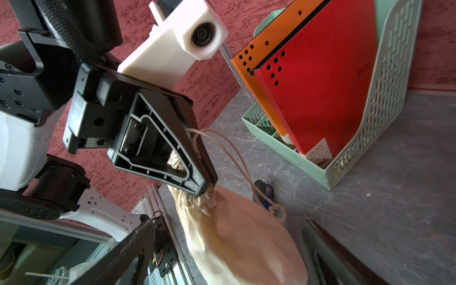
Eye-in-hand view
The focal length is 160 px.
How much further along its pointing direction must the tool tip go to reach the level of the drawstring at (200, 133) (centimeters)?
5.9 centimetres in the pointing direction.
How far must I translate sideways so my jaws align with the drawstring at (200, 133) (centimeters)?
Maybe 2.2 centimetres to the left.
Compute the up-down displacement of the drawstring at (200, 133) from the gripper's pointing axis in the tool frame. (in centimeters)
You need 3.2 centimetres up.
